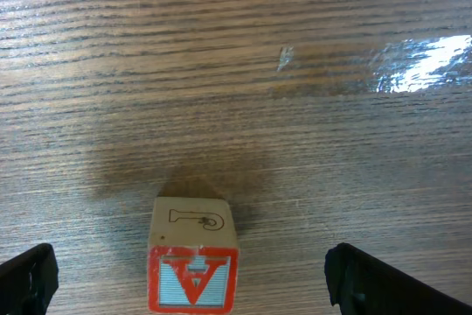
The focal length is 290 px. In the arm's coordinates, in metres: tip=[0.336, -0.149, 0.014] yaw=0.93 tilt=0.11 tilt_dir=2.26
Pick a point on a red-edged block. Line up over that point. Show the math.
Red-edged block: at (175, 256)
Going straight down, the gripper lands at: (194, 258)
Gap right in the picture ~ -0.006 m
Gap up in the picture ~ 0.004 m
Picture right, in the arm's axes = (cos(yaw), sin(yaw)) = (cos(0.93), sin(0.93)) = (0.598, 0.802)
Picture up, in the arm's axes = (-sin(yaw), cos(yaw)) = (-0.802, 0.598)
Move = gap right * picture right + gap up * picture up = -0.006 * (0.598, 0.802) + 0.004 * (-0.802, 0.598) = (-0.007, -0.002) m
Target = tip + move = (0.336, -0.149) + (-0.007, -0.002) = (0.329, -0.151) m
Length of the move = sqrt((-0.007)**2 + (-0.002)**2) = 0.007 m
Lined up to begin with (within 0.02 m)? 0.007 < 0.02, so yes
